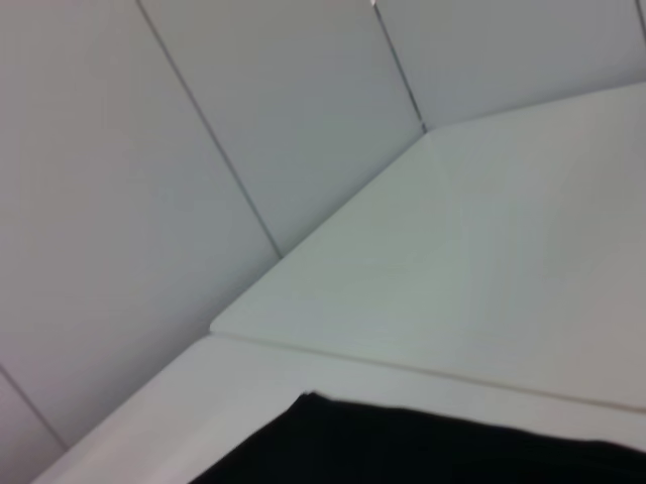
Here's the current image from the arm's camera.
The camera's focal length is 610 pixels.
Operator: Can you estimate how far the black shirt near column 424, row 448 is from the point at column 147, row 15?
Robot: About 68 cm.
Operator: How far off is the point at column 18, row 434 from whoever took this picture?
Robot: It's roughly 78 cm from the lens.
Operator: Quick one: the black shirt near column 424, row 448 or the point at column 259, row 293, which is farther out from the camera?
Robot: The more distant is the point at column 259, row 293.
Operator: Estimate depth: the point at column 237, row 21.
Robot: Roughly 91 cm from the viewpoint.
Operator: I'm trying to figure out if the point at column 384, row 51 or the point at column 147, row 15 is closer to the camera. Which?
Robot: That would be the point at column 147, row 15.
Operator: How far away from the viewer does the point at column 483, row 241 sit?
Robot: The depth is 69 cm.
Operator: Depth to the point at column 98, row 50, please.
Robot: I'd say 80 cm.
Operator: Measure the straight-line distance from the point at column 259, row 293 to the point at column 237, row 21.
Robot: Close to 41 cm.
